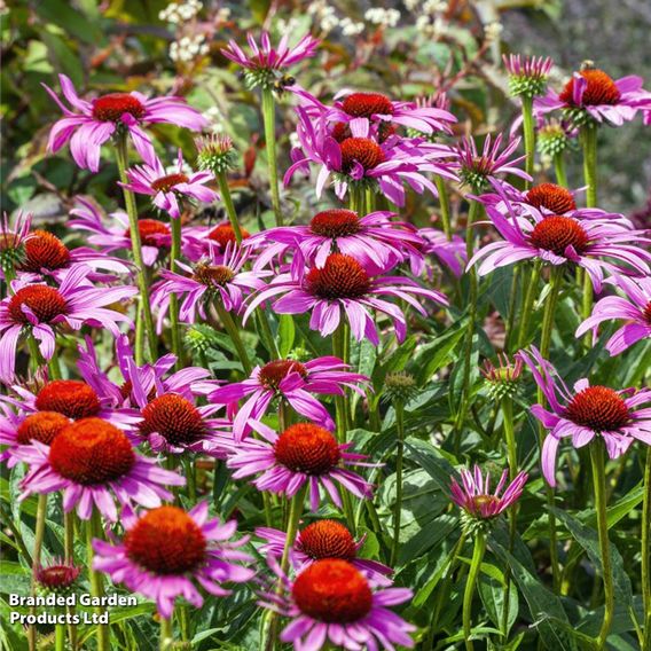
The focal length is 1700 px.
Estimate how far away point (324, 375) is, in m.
0.83
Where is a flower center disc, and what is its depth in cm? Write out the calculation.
Location: (92, 453)
Edge pixels: (49, 451), (134, 454)
Size in pixels = sqrt((134 - 49)^2 + (454 - 451)^2) = 85 px
Physical size: about 3.6 cm
Distance = focal length * physical size / size in pixels = 1700 * 3.6 / 85 = 72.0 cm
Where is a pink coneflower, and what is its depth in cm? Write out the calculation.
Location: (345, 297)
Edge pixels: (258, 292), (446, 302)
Size in pixels = sqrt((446 - 258)^2 + (302 - 292)^2) = 188 px
Physical size: about 9.5 cm
Distance = focal length * physical size / size in pixels = 1700 * 9.5 / 188 = 85.9 cm
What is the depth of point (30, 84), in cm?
163.6
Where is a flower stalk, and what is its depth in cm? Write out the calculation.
Location: (136, 251)
Edge pixels: (120, 136), (153, 359)
Size in pixels = sqrt((153 - 120)^2 + (359 - 136)^2) = 225 px
Physical size: about 12.8 cm
Distance = focal length * physical size / size in pixels = 1700 * 12.8 / 225 = 96.7 cm
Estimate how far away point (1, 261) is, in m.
0.93
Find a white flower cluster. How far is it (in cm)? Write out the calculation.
Location: (188, 48)
Edge pixels: (170, 54), (206, 44)
Size in pixels = sqrt((206 - 170)^2 + (54 - 44)^2) = 37 px
Physical size: about 3.4 cm
Distance = focal length * physical size / size in pixels = 1700 * 3.4 / 37 = 156.2 cm
